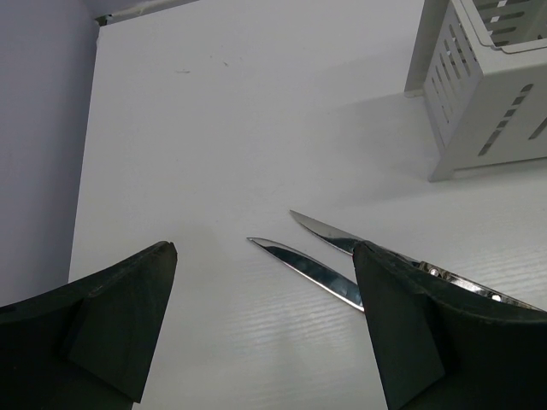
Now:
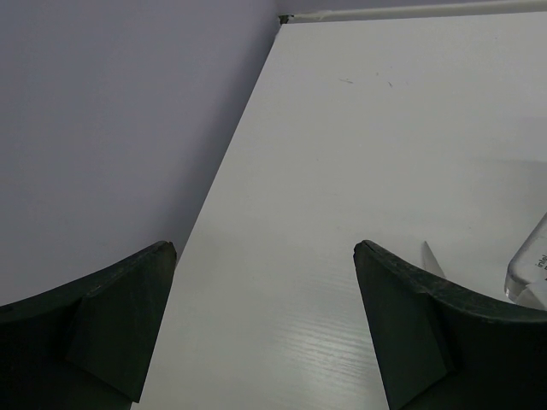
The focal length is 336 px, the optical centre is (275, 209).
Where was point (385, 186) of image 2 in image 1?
[248, 164]
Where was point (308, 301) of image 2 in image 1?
[208, 301]
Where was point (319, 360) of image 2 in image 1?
[235, 353]
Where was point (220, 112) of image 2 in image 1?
[60, 140]
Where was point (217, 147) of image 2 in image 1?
[71, 178]
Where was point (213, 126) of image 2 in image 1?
[57, 158]
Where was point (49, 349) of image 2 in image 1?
on the gripper
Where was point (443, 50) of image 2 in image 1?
[264, 18]
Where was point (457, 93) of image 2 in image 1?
[287, 56]
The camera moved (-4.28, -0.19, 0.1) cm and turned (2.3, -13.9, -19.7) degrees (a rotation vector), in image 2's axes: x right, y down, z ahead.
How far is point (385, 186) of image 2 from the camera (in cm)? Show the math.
In image 1: (248, 164)
Lens distortion: small
Corrected for the turn = (248, 164) rotated by (-2.3, 13.9, 19.7) degrees = (343, 184)
Parallax in x = 343 - 385 = -42 px
Pixels from centre = 343 - 275 = 68 px
Depth = (focal length * move right - pixels from centre * move ahead) / parallax = (336 * (-4.28) - 68 * 0.1) / (-42) = (-1438.08 - 6.8) / (-42) = -1444.88 / (-42) = 34.4 cm
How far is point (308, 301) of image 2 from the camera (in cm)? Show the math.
In image 1: (208, 301)
Lens distortion: small
Corrected for the turn = (208, 301) rotated by (-2.3, 13.9, 19.7) degrees = (260, 299)
Parallax in x = 260 - 308 = -48 px
Pixels from centre = 260 - 275 = -15 px
Depth = (focal length * move right - pixels from centre * move ahead) / parallax = (336 * (-4.28) - (-15) * 0.1) / (-48) = (-1438.08 - (-1.5)) / (-48) = -1436.58 / (-48) = 29.9 cm
